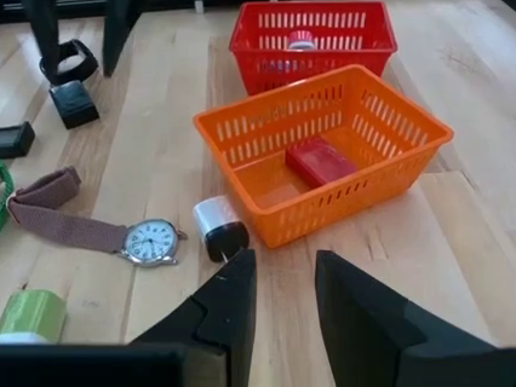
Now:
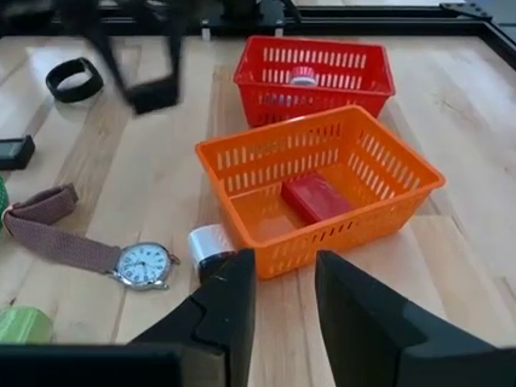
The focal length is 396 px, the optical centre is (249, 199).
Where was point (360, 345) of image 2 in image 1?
on the gripper
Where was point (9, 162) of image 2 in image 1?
[9, 150]
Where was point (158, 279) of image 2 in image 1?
[166, 255]
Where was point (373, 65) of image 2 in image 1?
[374, 23]
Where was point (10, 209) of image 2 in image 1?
[13, 196]
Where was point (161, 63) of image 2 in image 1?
[157, 39]
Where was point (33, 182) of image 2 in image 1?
[35, 167]
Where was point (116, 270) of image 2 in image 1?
[124, 249]
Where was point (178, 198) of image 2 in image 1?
[181, 174]
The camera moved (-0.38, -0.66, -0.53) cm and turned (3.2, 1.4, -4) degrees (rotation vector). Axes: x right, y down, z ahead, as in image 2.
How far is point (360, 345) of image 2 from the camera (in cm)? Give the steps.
Same point in image 1: it moves with the camera, so can't triangulate
Depth by eye ≈ 7.3 cm
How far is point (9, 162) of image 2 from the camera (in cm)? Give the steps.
Same point in image 1: (9, 150)
Lens distortion: small
Without the rotation = (9, 150) rotated by (-3.2, -1.4, 4) degrees = (1, 155)
Shift in x = 1 - 9 = -8 px, too small to triangulate
Depth by eye ≈ 36.3 cm
